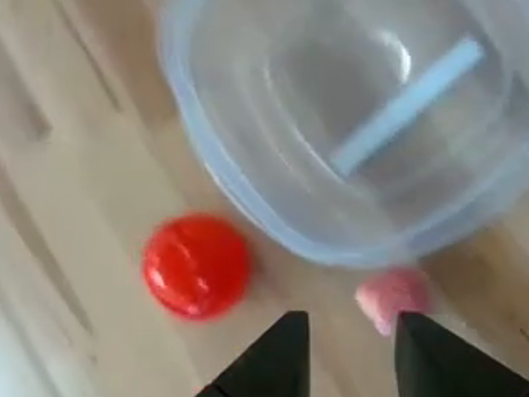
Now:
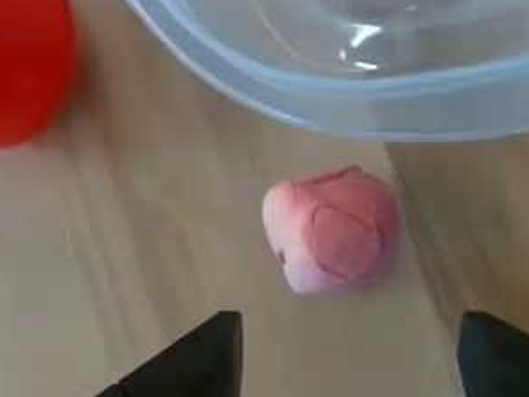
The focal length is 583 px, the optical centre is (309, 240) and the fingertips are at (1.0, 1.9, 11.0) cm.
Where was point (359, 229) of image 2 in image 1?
[404, 296]
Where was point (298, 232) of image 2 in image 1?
[376, 307]
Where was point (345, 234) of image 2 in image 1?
[398, 300]
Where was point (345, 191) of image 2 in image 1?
[392, 279]
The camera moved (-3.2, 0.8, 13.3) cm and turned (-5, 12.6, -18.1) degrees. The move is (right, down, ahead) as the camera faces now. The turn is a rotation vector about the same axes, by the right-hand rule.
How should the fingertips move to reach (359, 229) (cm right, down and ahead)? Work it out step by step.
Same point in image 1: (404, 296)
Lens distortion: small
With the camera's turn undone = (404, 296) rotated by (5, -12.6, 18.1) degrees = (263, 252)
Disparity in x = 263 - 359 = -96 px
Pixels from centre = 263 - 309 = -46 px
Depth = (focal length · move right - pixels from centre · move ahead) / disparity = (583 · (-3.2) - (-46) · 13.3) / (-96) = (-1865.6 - (-611.8)) / (-96) = -1253.8 / (-96) = 13.1 cm
Right of the camera = (x - centre x) · depth / focal length = (359 - 309) · 13.1 / 583 = 1.1 cm
Down from the camera = (y - centre y) · depth / focal length = (229 - 240) · 13.1 / 583 = -0.2 cm
Offset = (right, down, depth) - fingertips = (1.1, -0.2, 13.1) - (1.0, 1.9, 11.0) = (0.1, -2.1, 2.1) cm
If I closed now, would that point be between the fingertips? no
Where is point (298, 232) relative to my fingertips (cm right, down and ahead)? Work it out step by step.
Same point in image 1: (376, 307)
Lens distortion: small
With the camera's turn undone = (376, 307) rotated by (5, -12.6, 18.1) degrees = (233, 254)
Disparity in x = 233 - 298 = -65 px
Pixels from centre = 233 - 309 = -76 px
Depth = (focal length · move right - pixels from centre · move ahead) / disparity = (583 · (-3.2) - (-76) · 13.3) / (-65) = (-1865.6 - (-1010.8)) / (-65) = -854.8 / (-65) = 13.2 cm
Right of the camera = (x - centre x) · depth / focal length = (298 - 309) · 13.2 / 583 = -0.2 cm
Down from the camera = (y - centre y) · depth / focal length = (232 - 240) · 13.2 / 583 = -0.2 cm
Offset = (right, down, depth) - fingertips = (-0.2, -0.2, 13.2) - (1.0, 1.9, 11.0) = (-1.2, -2.1, 2.2) cm
If I closed now, would that point be between the fingertips? no
